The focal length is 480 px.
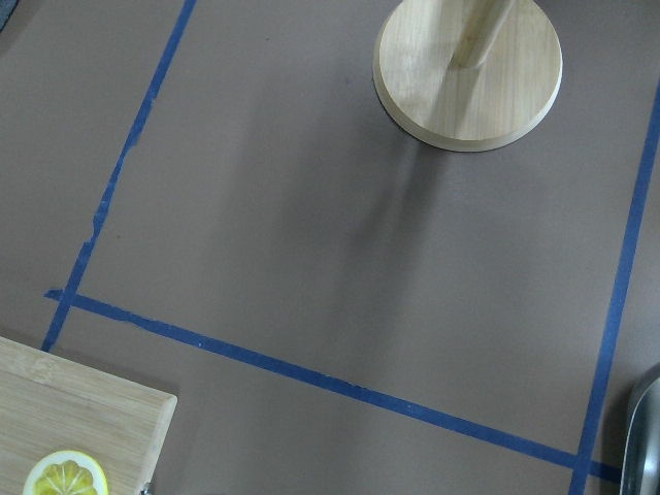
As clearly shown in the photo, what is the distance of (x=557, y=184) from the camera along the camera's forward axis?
1.215 feet

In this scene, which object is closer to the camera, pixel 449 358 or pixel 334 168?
pixel 449 358

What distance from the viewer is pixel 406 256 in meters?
0.36

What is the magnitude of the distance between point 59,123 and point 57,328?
6.70 inches

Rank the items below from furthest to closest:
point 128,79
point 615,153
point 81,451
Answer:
point 128,79, point 615,153, point 81,451

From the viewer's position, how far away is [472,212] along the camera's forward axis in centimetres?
36.9

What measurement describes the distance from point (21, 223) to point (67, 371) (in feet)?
0.43

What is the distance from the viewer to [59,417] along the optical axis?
0.34 metres

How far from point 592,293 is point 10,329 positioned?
443mm

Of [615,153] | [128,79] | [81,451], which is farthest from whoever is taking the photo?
[128,79]

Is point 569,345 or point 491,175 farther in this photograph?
point 491,175

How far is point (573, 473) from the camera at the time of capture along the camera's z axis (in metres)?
0.33

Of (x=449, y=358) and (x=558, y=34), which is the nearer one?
(x=449, y=358)

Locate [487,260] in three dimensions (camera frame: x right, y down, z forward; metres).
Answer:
(0.118, 0.011, 0.362)

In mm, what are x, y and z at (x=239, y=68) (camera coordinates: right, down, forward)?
(-77, -149, 401)

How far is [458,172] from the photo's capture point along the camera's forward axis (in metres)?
0.38

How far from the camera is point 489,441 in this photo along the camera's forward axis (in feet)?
1.11

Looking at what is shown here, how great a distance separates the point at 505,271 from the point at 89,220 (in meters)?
0.33

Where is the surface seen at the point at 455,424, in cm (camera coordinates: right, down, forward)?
(8.9, 12.8, 34.1)

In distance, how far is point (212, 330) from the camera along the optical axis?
14.22 inches

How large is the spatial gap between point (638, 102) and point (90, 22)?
465 millimetres

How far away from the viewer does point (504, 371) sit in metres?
0.35

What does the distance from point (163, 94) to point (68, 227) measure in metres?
0.13
